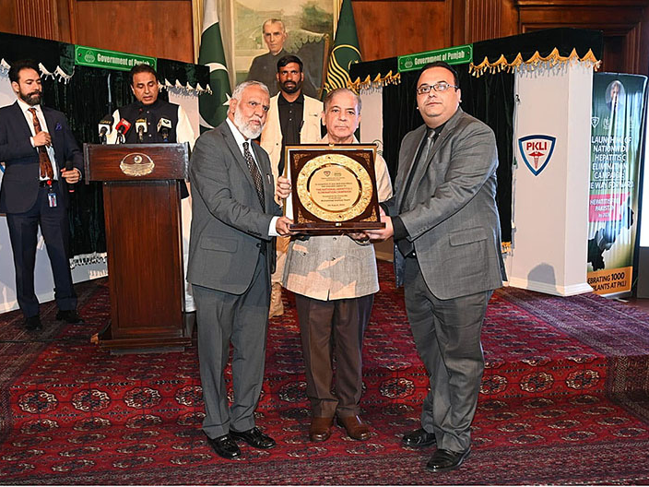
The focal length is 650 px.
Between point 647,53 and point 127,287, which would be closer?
point 127,287

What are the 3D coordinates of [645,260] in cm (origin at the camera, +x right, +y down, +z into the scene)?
(319, 17, 657)

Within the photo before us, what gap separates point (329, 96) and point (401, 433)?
5.70 ft

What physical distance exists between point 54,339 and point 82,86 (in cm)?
275

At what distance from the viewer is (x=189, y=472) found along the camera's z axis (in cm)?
294

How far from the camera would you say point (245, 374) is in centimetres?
305

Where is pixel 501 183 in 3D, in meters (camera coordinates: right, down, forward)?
(1.60, -0.54, 5.93)

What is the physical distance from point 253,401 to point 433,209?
1.25 m

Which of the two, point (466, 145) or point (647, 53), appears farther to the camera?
point (647, 53)

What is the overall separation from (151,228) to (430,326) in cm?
183

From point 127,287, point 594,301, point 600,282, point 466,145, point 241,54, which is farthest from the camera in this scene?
point 241,54

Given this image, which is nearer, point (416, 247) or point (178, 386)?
point (416, 247)

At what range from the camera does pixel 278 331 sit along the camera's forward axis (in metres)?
4.68

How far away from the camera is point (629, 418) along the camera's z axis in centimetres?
361

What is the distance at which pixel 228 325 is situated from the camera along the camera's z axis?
2948mm

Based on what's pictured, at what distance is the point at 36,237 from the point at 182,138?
1.31m

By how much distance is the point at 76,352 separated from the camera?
163 inches

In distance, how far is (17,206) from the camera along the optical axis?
453cm

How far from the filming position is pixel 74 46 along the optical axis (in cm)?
572

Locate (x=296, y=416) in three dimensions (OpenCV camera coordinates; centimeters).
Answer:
(-16, 96, 362)

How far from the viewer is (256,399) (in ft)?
10.1

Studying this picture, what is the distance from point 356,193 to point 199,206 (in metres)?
0.70

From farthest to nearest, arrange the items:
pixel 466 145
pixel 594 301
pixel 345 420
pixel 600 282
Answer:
pixel 600 282, pixel 594 301, pixel 345 420, pixel 466 145
